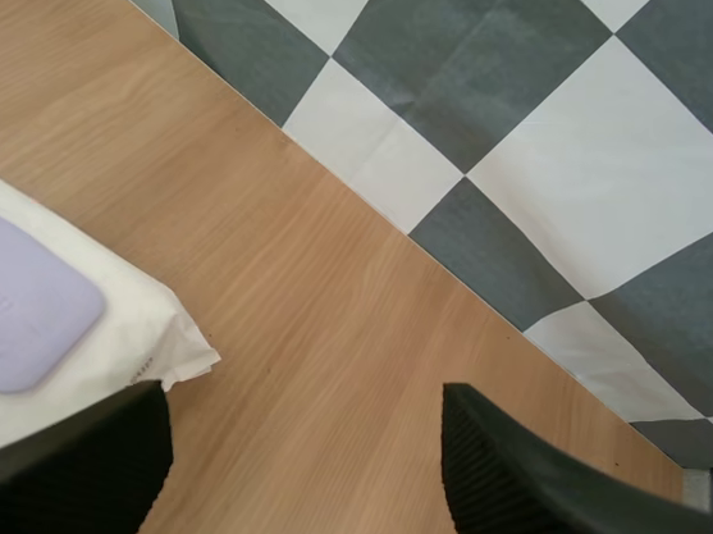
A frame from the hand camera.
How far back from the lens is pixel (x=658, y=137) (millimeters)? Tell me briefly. The camera sees pixel (x=658, y=137) at a depth of 348 mm.
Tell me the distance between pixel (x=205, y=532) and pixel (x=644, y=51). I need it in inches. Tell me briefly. As the crow flies, pixel (x=205, y=532) to pixel (x=644, y=51) is 16.4 in.
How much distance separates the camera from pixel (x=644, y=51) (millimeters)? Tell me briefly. Measured from the camera, pixel (x=644, y=51) is 327 mm away.
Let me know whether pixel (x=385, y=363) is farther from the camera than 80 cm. no
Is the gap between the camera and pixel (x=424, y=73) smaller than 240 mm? no
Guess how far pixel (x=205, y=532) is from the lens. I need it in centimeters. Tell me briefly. From the lens, pixel (x=205, y=532) is about 29.5 cm away.
